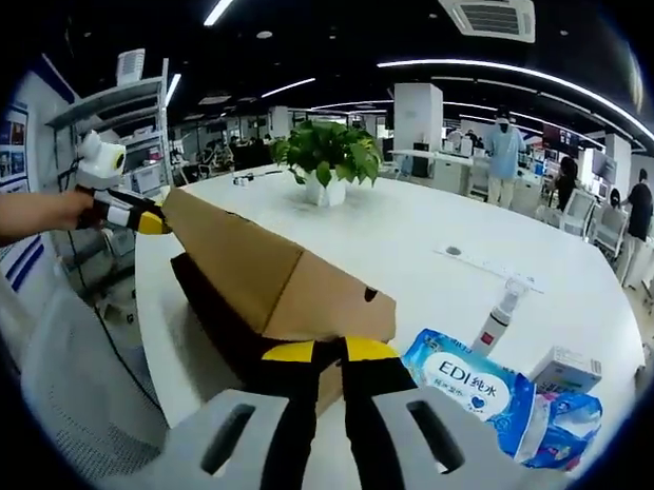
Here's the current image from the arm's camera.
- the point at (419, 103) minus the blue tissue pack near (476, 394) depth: 4.08 m
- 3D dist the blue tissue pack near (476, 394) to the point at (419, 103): 5.78 m
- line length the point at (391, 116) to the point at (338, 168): 5.86 m
